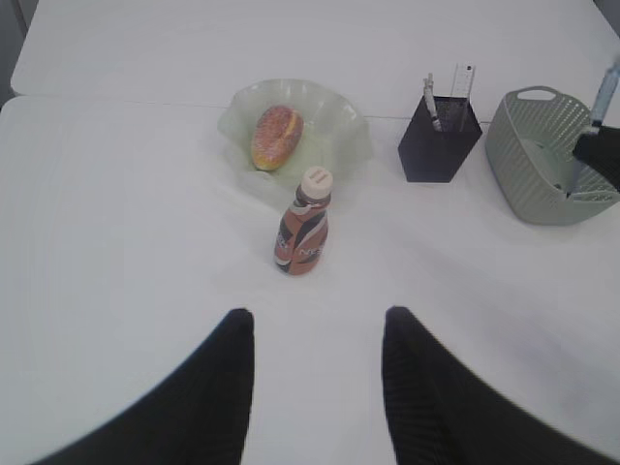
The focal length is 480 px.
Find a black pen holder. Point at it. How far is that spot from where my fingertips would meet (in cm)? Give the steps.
Where the fingertips would meet: at (319, 342), depth ≈ 12.0 cm
Black pen holder: at (431, 154), depth ≈ 67.3 cm
Forward = object depth - fingertip depth = 67.3 - 12.0 = 55.3 cm
Right of the fingertips ≈ 16.8 cm
Down from the fingertips ≈ -12.0 cm
Straight-line distance = √(forward² + right² + down²) = √(55.3² + 16.8² + (-12.0)²) = 59.0 cm
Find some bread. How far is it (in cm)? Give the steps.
Location: (278, 131)
Opposite edges: (259, 169), (290, 108)
Size in the image = √((290 - 259)² + (169 - 108)²) = 68 px
Actual size ≈ 9.8 cm
Distance = focal length · actual size / size in the image = 480 · 9.8 / 68 = 69.2 cm
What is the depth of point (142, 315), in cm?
53.9
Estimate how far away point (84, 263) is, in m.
0.56
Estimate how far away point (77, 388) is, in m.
0.49
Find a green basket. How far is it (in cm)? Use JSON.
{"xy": [535, 133], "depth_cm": 81.6}
